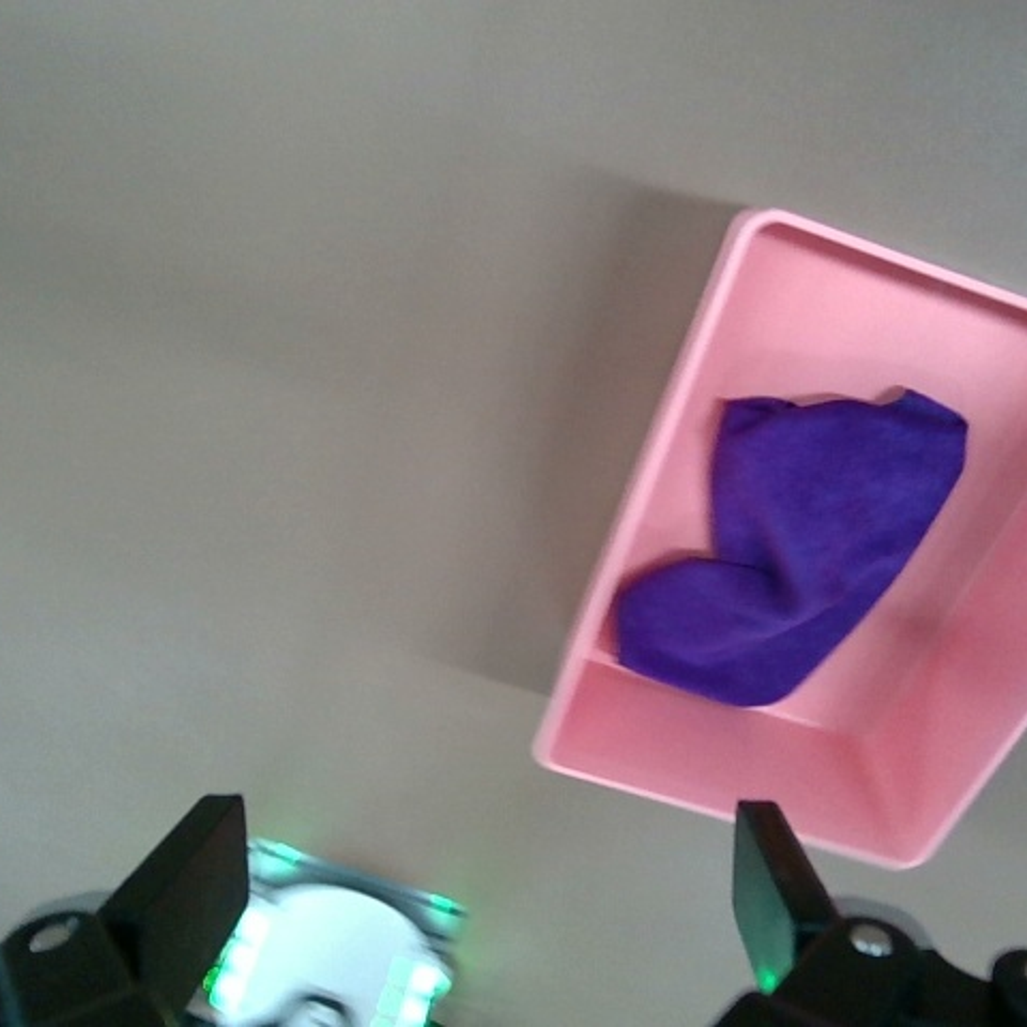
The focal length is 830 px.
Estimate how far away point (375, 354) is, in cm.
47.0
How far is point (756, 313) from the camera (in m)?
0.44
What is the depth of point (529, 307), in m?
0.45
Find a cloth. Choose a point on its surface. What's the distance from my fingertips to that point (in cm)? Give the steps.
Where the fingertips would meet: pixel (500, 818), depth ≈ 16.4 cm
Cloth: pixel (796, 546), depth ≈ 46.8 cm
Ahead = object depth − fingertip depth = 46.8 − 16.4 = 30.4 cm
Right of the fingertips ≈ 14.7 cm
Down from the fingertips ≈ -4.3 cm
Straight-line distance = √(ahead² + right² + down²) = √(30.4² + 14.7² + (-4.3)²) = 34.0 cm
